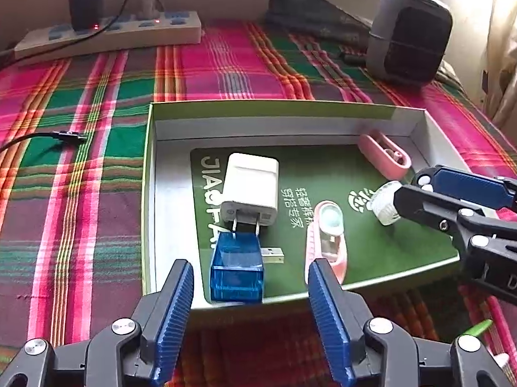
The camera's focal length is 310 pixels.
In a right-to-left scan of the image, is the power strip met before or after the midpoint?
after
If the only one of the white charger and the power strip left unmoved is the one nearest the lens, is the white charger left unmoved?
yes
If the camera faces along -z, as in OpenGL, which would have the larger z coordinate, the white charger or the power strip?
the white charger
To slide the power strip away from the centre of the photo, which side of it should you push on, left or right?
right
